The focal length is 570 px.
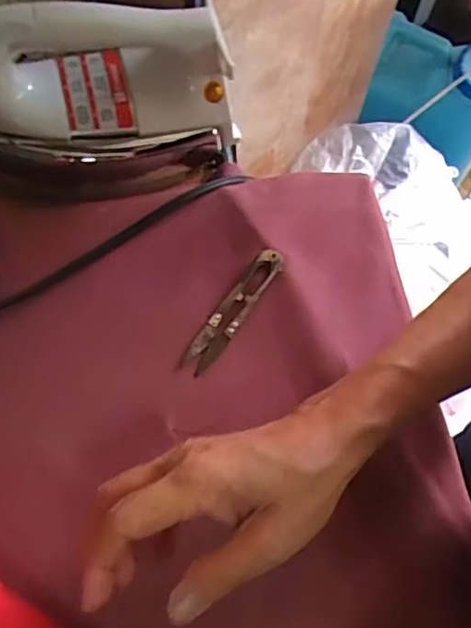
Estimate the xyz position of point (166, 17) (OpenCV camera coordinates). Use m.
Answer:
(-0.046, -0.195, 0.378)

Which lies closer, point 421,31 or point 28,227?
point 28,227

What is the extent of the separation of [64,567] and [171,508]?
117 millimetres

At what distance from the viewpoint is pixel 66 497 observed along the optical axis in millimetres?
345

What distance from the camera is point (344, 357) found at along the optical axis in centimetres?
39.2

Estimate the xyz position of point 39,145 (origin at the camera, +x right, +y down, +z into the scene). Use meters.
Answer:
(-0.142, -0.122, 0.415)

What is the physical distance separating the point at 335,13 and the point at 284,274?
19.11 inches

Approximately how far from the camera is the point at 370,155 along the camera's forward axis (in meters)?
0.955

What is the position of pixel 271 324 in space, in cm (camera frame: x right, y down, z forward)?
(2.5, 0.7, 39.2)

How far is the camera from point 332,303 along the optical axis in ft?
1.326

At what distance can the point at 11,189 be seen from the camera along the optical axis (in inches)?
17.57

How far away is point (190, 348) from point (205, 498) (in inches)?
5.46

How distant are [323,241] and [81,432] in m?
0.210

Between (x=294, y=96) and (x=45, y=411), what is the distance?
0.678 meters

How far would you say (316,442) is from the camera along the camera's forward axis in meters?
0.281

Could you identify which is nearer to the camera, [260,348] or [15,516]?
[15,516]

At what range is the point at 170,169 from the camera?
17.92 inches

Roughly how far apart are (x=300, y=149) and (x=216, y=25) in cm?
58.1

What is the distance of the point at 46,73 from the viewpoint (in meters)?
0.413

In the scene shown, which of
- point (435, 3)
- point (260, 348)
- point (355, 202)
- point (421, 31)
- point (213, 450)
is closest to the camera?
point (213, 450)

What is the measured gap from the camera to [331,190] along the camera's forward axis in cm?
42.7

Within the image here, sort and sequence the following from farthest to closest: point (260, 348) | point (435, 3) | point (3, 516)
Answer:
point (435, 3)
point (260, 348)
point (3, 516)

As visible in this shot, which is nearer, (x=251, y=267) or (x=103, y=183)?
(x=251, y=267)
